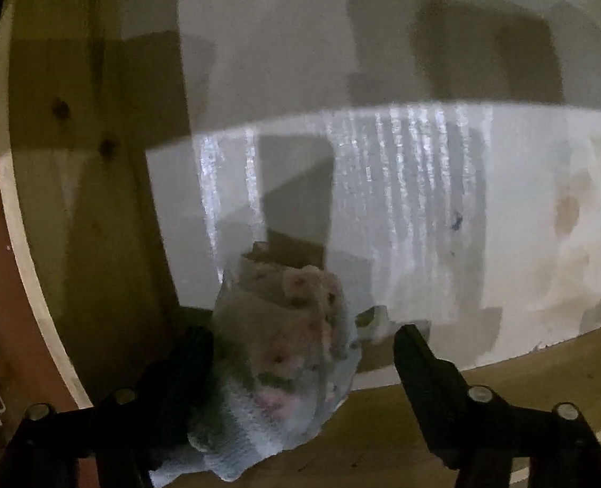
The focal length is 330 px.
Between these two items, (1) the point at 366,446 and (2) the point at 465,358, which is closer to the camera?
(1) the point at 366,446

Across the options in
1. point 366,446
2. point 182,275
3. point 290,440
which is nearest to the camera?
point 290,440

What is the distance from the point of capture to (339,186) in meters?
0.131

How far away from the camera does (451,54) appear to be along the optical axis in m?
0.112

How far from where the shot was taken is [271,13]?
0.370 ft

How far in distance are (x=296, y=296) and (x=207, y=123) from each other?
0.263 feet

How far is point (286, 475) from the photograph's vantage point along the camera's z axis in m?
0.111

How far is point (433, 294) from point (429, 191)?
1.85 inches

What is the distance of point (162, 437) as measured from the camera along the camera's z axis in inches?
2.58

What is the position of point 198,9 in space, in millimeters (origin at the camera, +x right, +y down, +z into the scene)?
(-46, -104, 113)

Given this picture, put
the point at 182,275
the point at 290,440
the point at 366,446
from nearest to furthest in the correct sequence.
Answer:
the point at 290,440 < the point at 366,446 < the point at 182,275

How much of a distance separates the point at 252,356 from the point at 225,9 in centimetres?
14.0

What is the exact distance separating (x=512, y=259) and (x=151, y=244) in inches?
6.72

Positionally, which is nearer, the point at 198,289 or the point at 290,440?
the point at 290,440

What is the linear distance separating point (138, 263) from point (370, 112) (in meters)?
0.118

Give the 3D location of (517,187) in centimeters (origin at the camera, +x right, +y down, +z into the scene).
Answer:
(9.9, -2.6, 12.4)

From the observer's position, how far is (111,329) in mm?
110

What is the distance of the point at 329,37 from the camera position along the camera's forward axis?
0.376 ft

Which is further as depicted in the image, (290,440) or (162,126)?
(162,126)

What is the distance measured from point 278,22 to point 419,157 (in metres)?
0.082

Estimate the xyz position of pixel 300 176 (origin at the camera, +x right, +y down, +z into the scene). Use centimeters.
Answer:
(0.0, -2.7, 13.1)

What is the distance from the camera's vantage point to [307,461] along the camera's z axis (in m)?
0.117

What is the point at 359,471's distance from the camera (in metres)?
0.107
